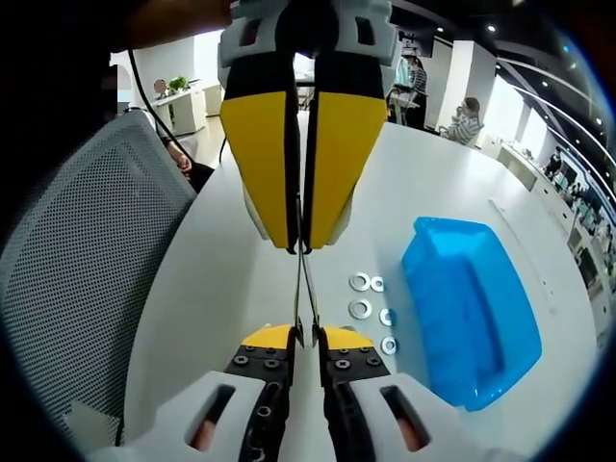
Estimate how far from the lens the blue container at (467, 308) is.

Close to 15.3 cm.

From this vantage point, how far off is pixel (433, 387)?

Depth: 10.2 cm.

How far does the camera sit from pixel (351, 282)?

I'd estimate 17.5 cm.

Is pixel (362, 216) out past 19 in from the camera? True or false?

false

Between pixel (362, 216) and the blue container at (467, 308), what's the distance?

Estimated: 16.6 cm.

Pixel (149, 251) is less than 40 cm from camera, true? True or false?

true

